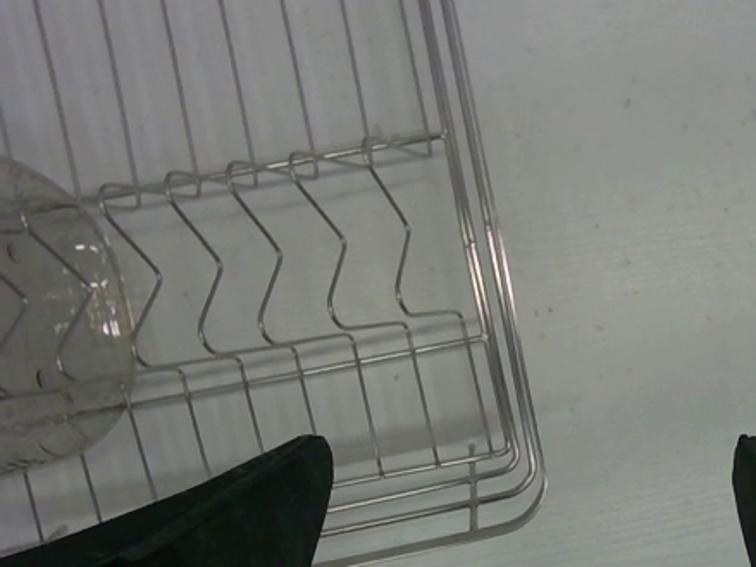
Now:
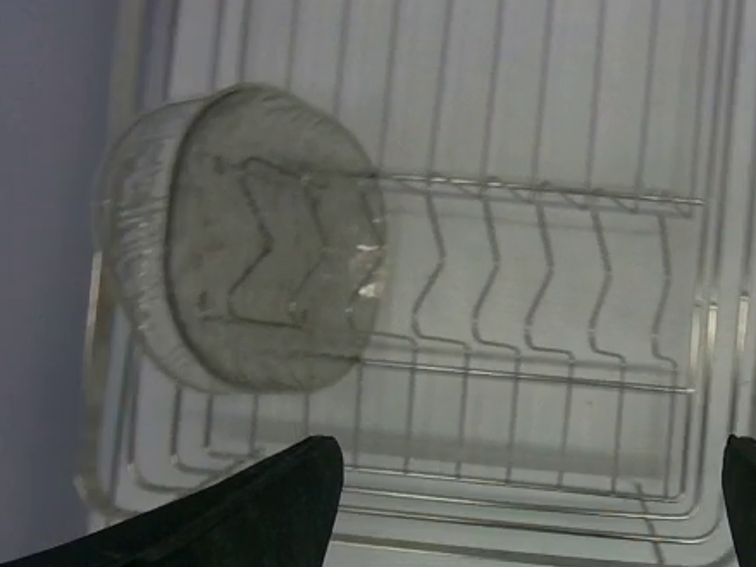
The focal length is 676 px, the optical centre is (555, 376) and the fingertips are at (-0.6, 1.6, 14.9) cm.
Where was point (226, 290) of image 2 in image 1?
out of view
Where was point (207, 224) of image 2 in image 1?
out of view
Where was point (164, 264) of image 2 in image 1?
out of view
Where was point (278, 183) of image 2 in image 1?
out of view
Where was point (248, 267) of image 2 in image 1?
out of view
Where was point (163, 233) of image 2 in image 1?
out of view
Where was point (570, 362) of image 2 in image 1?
[352, 344]
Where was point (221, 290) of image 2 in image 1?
out of view
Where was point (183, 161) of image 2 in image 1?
out of view
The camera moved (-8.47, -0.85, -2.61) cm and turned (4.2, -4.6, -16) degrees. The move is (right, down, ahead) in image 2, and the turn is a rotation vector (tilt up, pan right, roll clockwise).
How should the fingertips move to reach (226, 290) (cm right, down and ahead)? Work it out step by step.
Match in image 1: out of view, so can't triangulate
Estimated depth ≈ 30.2 cm
Right of the camera ≈ -14.9 cm
Down from the camera ≈ -3.9 cm
Offset = (right, down, depth) − fingertips = (-14.9, -3.9, 30.2) − (-0.6, 1.6, 14.9) = (-14.3, -5.5, 15.3) cm
Between the fingers? no
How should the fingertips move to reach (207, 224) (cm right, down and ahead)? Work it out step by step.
Match in image 1: out of view, so can't triangulate
Estimated depth ≈ 29.0 cm
Right of the camera ≈ -15.1 cm
Down from the camera ≈ -6.6 cm
Offset = (right, down, depth) − fingertips = (-15.1, -6.6, 29.0) − (-0.6, 1.6, 14.9) = (-14.5, -8.2, 14.1) cm
Between the fingers? no
